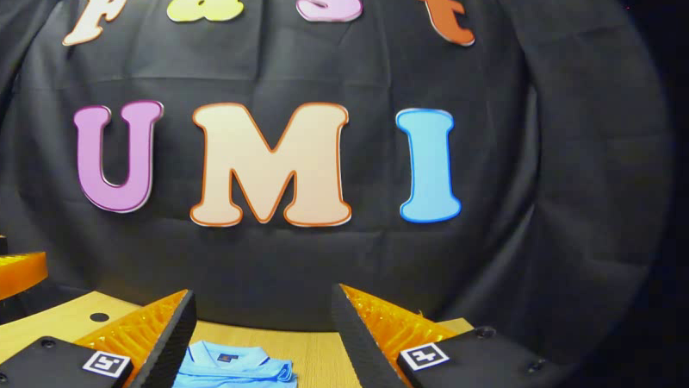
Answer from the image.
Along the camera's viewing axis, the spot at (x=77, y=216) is 0.428m out.
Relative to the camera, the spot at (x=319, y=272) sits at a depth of 0.611m.
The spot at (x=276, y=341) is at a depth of 0.556m.
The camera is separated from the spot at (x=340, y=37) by 0.623m.
